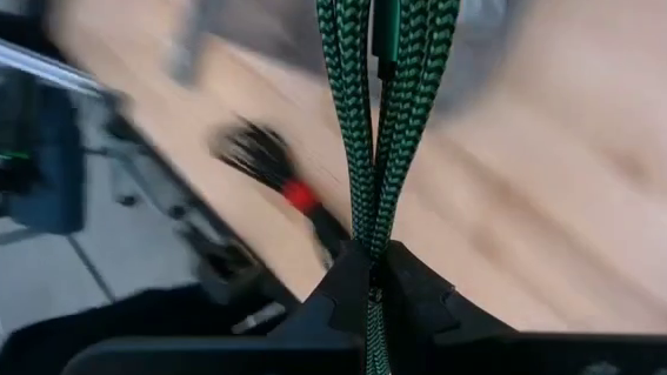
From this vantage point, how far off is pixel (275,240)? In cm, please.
36.4 cm
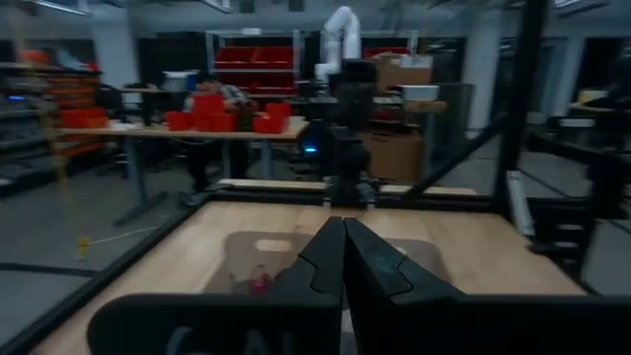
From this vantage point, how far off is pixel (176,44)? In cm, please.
443.4 cm
